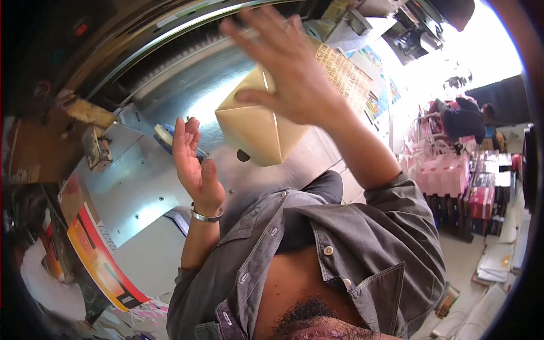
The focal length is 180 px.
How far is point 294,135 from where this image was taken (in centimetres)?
33.0

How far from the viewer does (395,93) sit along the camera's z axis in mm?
599

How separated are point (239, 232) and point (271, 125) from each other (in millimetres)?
196

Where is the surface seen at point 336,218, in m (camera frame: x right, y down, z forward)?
(0.097, 0.067, 0.226)

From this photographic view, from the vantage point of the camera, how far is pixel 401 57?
1111 mm

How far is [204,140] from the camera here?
19.47 inches

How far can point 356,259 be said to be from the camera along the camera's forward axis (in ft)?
0.524

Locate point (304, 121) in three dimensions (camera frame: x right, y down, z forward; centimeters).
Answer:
(4.9, -6.3, 21.7)

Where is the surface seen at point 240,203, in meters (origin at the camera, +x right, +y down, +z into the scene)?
(-0.092, 0.110, 0.582)

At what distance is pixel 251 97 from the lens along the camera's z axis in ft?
0.616

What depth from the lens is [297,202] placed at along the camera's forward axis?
34.7 cm

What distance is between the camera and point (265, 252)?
0.664 feet

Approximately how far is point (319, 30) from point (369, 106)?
35.9 centimetres

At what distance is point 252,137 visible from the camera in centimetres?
33.1
